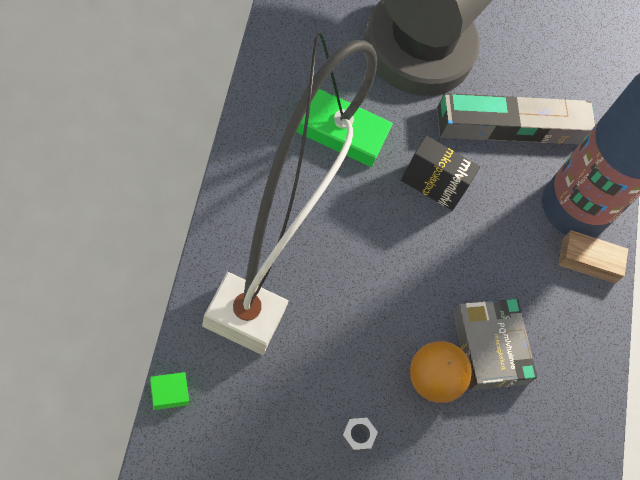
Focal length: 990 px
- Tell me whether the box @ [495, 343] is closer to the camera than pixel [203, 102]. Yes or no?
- yes
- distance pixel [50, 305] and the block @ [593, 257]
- 1.09 metres
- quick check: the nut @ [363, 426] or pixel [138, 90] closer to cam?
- the nut @ [363, 426]
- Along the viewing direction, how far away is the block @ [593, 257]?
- 1.14 metres
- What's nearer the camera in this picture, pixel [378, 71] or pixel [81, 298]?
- pixel [378, 71]
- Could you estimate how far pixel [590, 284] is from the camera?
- 1.16 metres
